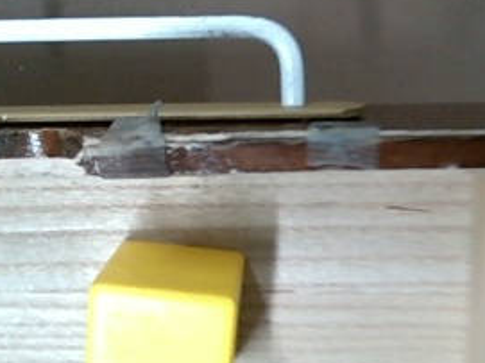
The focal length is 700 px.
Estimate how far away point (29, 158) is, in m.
0.211
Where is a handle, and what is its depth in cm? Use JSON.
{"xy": [59, 31], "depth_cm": 23.0}
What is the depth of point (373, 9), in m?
0.365
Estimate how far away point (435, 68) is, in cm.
37.2
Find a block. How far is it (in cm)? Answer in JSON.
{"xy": [161, 333], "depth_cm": 23.2}
